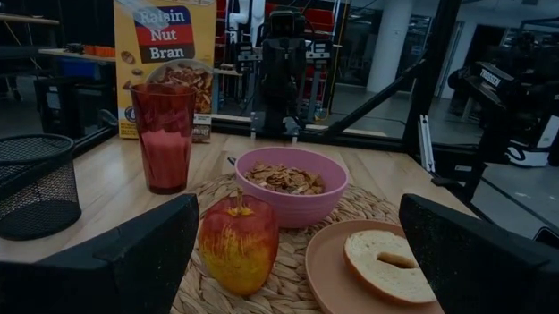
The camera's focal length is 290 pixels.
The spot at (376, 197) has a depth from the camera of 50 cm.
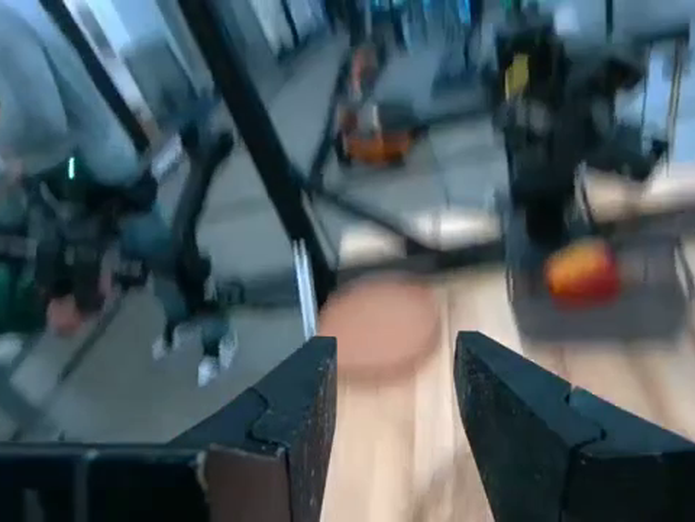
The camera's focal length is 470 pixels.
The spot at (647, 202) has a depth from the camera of 71 cm.
